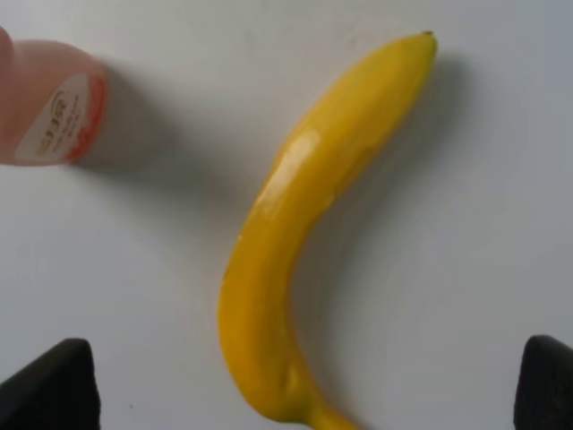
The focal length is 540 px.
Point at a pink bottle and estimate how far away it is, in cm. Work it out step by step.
Pixel: (46, 104)
Edge pixels: (53, 41), (53, 164)
Apparent span = 164 - 41 = 123 px
Real span ≈ 5.2 cm
Depth = focal length · real span / apparent span = 540 · 5.2 / 123 = 22.8 cm
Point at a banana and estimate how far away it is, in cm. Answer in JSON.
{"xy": [295, 250], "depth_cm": 25.0}
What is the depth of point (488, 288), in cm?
27.8
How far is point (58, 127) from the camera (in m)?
0.227
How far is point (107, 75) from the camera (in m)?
0.269
